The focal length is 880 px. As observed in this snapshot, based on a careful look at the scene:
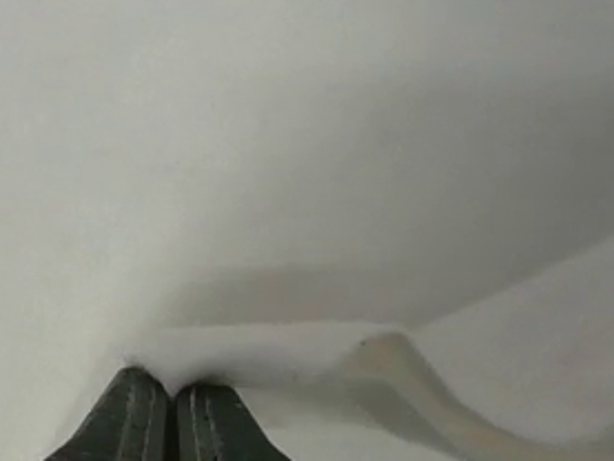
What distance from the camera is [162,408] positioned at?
0.116 meters

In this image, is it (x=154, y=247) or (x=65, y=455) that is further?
(x=154, y=247)

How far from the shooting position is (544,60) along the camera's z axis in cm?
15.0

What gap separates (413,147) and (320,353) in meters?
0.040

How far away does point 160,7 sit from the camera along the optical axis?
15.3cm

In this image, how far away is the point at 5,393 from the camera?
0.187m

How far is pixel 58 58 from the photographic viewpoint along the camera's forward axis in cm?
15.8

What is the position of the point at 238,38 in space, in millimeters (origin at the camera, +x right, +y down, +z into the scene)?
(-12, -33, 154)

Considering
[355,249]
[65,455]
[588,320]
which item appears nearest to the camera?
[65,455]

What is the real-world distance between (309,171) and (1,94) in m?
0.060

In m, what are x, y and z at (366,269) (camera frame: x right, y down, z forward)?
(0.011, 0.007, 0.166)

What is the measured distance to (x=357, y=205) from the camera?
162 mm

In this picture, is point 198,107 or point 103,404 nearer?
point 103,404

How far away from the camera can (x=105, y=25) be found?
0.508 feet

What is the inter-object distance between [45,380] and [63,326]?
0.048 feet

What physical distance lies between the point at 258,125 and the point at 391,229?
3.1 centimetres

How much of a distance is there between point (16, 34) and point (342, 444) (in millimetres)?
96

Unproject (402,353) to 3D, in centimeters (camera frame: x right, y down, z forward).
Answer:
(1.5, 2.0, 14.5)

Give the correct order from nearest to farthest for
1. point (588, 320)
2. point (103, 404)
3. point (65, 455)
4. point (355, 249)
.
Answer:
point (65, 455) < point (103, 404) < point (588, 320) < point (355, 249)

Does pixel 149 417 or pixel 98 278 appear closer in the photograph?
pixel 149 417

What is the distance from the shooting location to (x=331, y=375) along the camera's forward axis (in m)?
0.148

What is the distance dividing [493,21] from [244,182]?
5.0 centimetres

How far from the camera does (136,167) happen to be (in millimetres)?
164
